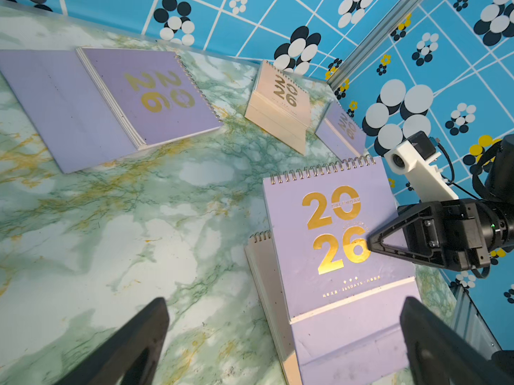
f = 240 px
Moving forward 67 mm along where it's aimed, does the hand stay short of the lilac calendar at pixel <329, 240>?
(a) No
(b) Yes
-> (b) Yes
For the lilac calendar at pixel <329, 240>, what's the left/right correction for the gripper?
(a) right: 54 mm
(b) left: 54 mm
-> (a) right: 54 mm
